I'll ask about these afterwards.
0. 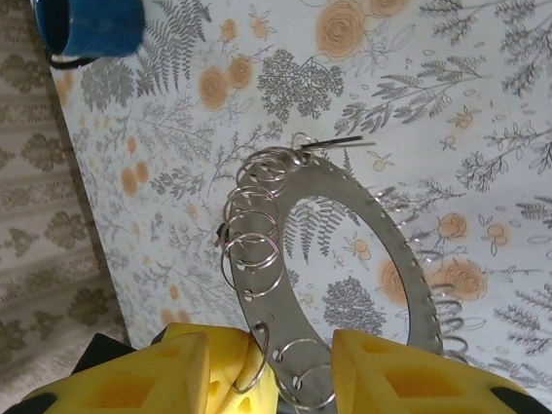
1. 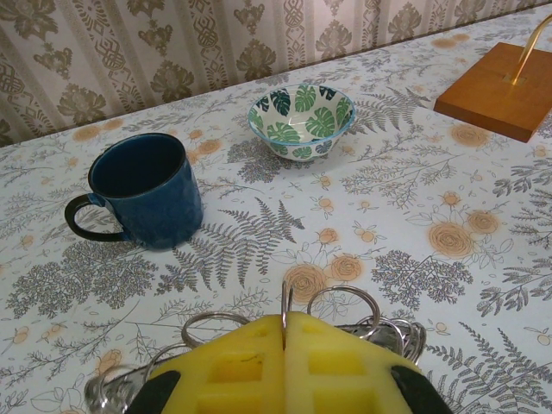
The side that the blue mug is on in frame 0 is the left.
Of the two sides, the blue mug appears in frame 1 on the left.
